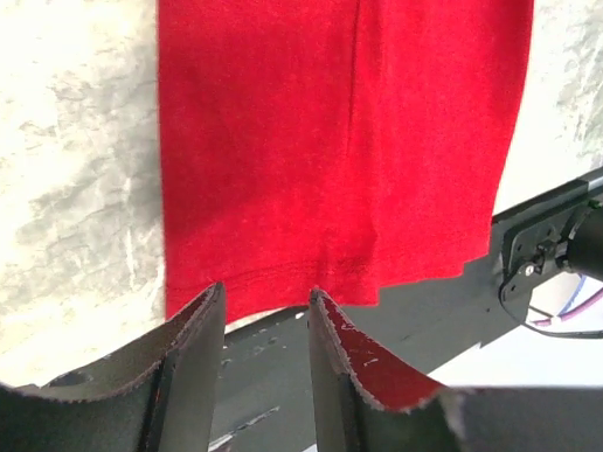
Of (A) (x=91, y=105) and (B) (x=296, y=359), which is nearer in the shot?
(A) (x=91, y=105)

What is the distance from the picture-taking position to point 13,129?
170 millimetres

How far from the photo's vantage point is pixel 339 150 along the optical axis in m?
0.25

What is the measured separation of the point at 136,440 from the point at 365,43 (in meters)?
0.22

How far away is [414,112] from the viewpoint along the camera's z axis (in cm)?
27.5

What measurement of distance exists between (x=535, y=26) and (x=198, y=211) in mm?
260

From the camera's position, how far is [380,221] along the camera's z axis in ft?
0.94

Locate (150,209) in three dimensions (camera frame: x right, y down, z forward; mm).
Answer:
(-70, -7, 209)

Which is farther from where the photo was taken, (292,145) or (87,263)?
(292,145)

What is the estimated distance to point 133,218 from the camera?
206 mm

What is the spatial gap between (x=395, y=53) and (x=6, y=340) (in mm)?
239

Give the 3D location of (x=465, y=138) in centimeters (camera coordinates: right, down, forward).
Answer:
(10.7, -5.7, 30.4)

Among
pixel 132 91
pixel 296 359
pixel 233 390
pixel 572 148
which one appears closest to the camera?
pixel 132 91

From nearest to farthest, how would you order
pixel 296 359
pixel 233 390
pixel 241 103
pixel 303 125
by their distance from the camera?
1. pixel 241 103
2. pixel 303 125
3. pixel 233 390
4. pixel 296 359

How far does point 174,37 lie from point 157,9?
1.2 cm

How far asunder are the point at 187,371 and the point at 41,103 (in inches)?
5.29

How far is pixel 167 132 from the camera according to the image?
0.658 feet

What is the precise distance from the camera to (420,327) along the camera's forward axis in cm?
35.4

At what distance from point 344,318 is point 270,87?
0.14m

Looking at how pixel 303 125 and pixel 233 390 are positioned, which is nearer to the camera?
pixel 303 125

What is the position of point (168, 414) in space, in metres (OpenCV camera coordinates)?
(-0.023, 0.033, 0.079)

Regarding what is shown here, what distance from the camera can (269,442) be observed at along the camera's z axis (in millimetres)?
301

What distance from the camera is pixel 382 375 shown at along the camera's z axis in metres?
0.08
